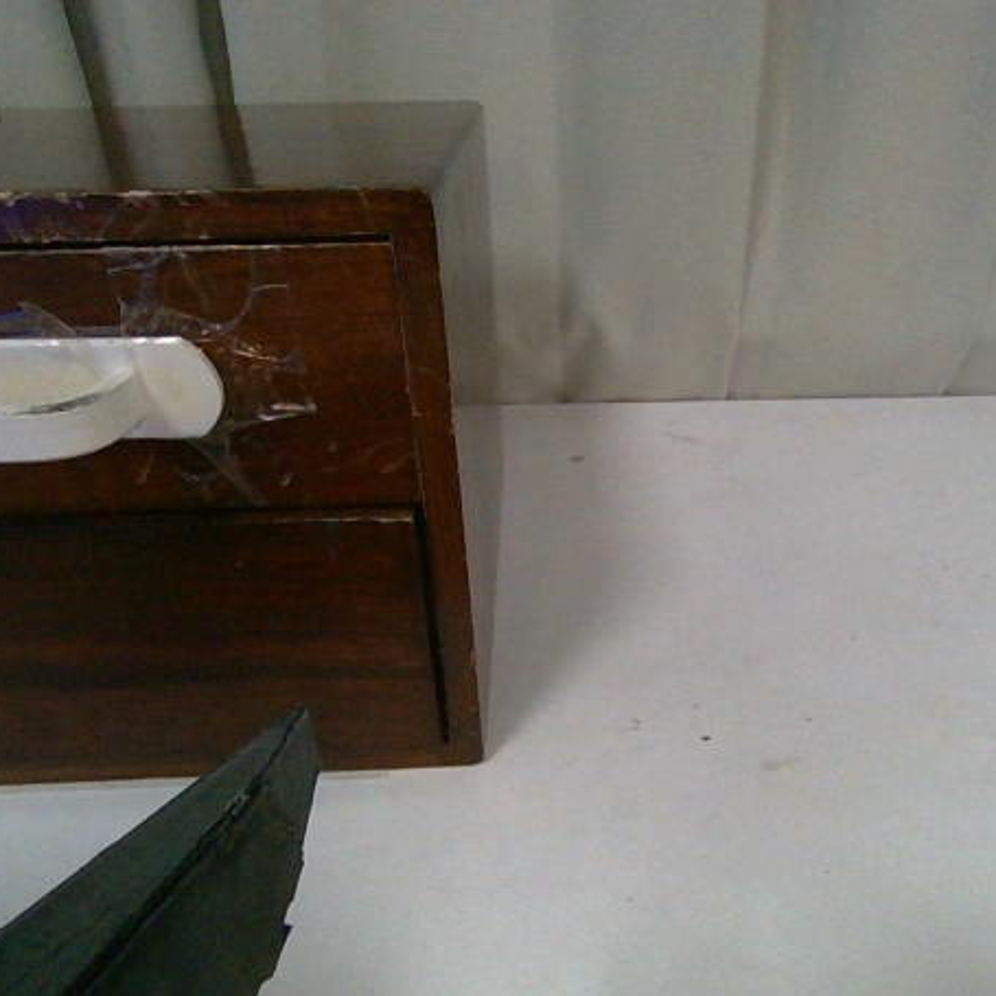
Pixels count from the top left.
The handle sits twenty-two centimetres from the camera.
To be in line with the handle, the fingertips should slide fourteen centimetres to the left.
